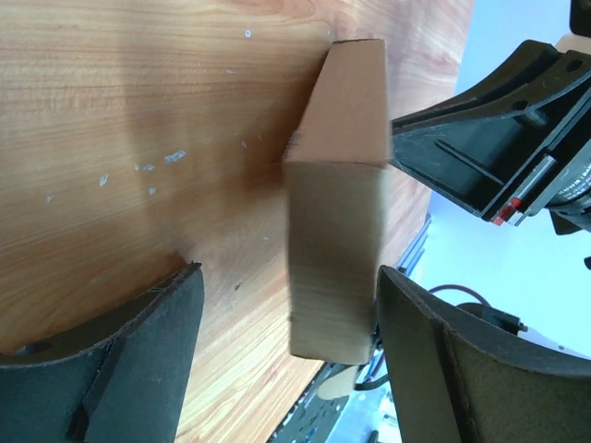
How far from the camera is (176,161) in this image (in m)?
0.13

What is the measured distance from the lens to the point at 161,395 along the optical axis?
0.10 metres

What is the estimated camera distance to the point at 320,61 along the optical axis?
0.651 ft

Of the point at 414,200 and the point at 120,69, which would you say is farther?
the point at 414,200

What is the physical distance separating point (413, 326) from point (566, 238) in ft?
2.19

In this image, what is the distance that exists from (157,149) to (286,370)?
19.7 cm

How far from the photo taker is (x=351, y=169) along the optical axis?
0.387 ft

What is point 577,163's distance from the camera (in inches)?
8.68

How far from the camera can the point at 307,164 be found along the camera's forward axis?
120 mm

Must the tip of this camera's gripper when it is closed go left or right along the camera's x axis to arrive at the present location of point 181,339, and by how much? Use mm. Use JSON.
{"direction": "left", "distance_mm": 32}

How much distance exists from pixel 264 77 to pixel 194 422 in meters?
0.15

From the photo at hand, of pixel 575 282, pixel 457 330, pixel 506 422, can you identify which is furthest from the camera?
pixel 575 282

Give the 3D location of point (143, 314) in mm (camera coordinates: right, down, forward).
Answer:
(-36, 22, 93)

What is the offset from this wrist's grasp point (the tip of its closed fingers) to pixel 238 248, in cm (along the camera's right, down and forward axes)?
(-2.2, -0.7, 2.6)

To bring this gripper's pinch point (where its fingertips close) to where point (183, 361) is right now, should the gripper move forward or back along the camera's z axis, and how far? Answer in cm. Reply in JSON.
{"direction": "back", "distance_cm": 2.7}

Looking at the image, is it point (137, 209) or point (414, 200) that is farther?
point (414, 200)

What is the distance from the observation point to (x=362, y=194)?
12.1 centimetres

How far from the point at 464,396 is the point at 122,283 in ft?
0.32

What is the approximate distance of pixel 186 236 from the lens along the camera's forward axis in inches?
5.60

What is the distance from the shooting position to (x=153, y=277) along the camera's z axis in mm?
133

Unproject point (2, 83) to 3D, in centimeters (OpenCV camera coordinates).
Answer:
(-5.9, -2.8, 7.9)

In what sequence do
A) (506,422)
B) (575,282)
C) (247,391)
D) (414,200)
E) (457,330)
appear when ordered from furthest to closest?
(575,282), (414,200), (247,391), (457,330), (506,422)

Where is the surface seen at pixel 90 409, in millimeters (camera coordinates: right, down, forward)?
(-35, 32, 66)

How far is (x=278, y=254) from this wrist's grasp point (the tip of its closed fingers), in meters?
0.06

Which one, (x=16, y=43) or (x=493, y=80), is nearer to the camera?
(x=16, y=43)

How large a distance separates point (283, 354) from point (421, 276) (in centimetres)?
56.9

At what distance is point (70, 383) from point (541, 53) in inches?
10.69
